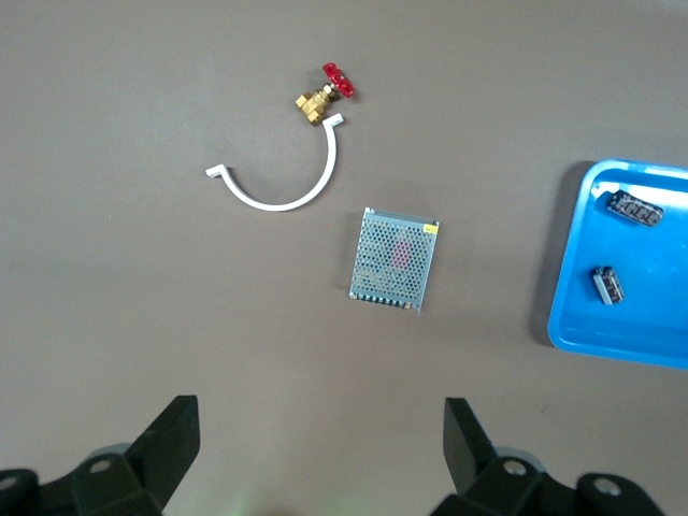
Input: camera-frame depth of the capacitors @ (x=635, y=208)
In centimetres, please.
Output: ~53.7 centimetres
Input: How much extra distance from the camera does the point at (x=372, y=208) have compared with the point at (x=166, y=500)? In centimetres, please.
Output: ~45.5 centimetres
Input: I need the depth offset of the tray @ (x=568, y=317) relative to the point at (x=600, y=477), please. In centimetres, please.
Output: ~49.6 centimetres
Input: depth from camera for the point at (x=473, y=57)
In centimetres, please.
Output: ~54.5 centimetres
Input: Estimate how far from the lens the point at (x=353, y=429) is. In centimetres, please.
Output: ~64.2 centimetres
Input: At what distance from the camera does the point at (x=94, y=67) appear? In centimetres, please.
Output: ~56.9 centimetres
